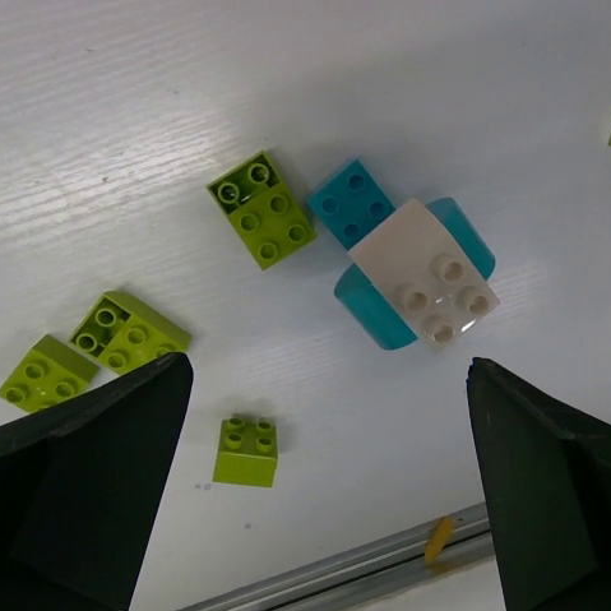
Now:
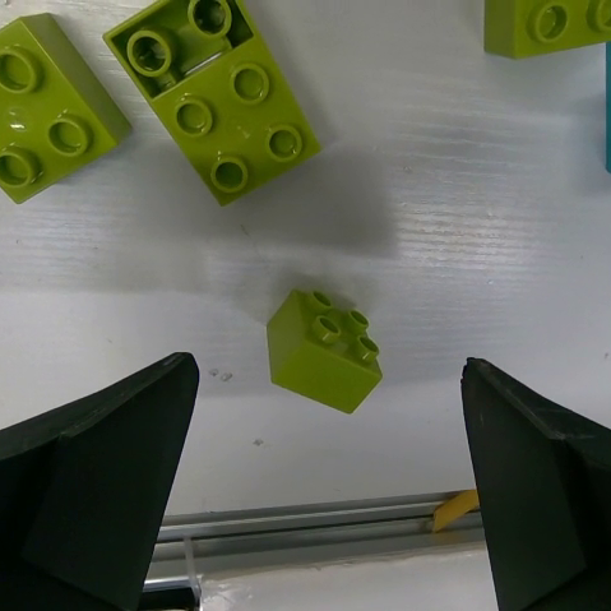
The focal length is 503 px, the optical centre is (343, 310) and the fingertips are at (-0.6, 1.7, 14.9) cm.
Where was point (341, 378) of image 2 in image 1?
[253, 467]
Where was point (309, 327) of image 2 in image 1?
[223, 441]
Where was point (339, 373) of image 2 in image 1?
[251, 464]
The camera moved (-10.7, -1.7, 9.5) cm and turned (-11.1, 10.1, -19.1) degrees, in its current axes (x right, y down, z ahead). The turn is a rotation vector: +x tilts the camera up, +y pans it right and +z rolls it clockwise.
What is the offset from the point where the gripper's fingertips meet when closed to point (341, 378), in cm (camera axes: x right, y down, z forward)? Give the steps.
Same point in image 1: (253, 467)
Lens distortion: small
Corrected for the turn = (253, 467) rotated by (11.1, -10.1, 19.1) degrees = (132, 319)
Parallax in x = 132 - 341 = -209 px
Pixels from centre = 132 - 343 = -211 px
Depth = (focal length × move right - pixels from centre × move ahead) / parallax = (503 × (-10.7) - (-211) × 9.5) / (-209) = (-5382.1 - (-2004.5)) / (-209) = -3377.6 / (-209) = 16.2 cm
Right of the camera = (x - centre x) × depth / focal length = (341 - 343) × 16.2 / 503 = -0.1 cm
Down from the camera = (y - centre y) × depth / focal length = (378 - 310) × 16.2 / 503 = 2.2 cm
From the fingertips = (right, down, depth) - fingertips = (-0.1, 2.2, 16.2) - (-0.6, 1.7, 14.9) = (0.5, 0.5, 1.3) cm
Is that point where the fingertips would close? maybe
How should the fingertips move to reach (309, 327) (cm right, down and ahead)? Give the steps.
Same point in image 1: (223, 441)
Lens distortion: small
Corrected for the turn = (223, 441) rotated by (11.1, -10.1, 19.1) degrees = (107, 284)
Parallax in x = 107 - 309 = -202 px
Pixels from centre = 107 - 343 = -236 px
Depth = (focal length × move right - pixels from centre × move ahead) / parallax = (503 × (-10.7) - (-236) × 9.5) / (-202) = (-5382.1 - (-2242)) / (-202) = -3140.1 / (-202) = 15.5 cm
Right of the camera = (x - centre x) × depth / focal length = (309 - 343) × 15.5 / 503 = -1.0 cm
Down from the camera = (y - centre y) × depth / focal length = (327 - 310) × 15.5 / 503 = 0.5 cm
From the fingertips = (right, down, depth) - fingertips = (-1.0, 0.5, 15.5) - (-0.6, 1.7, 14.9) = (-0.4, -1.2, 0.6) cm
Is that point where the fingertips would close? maybe
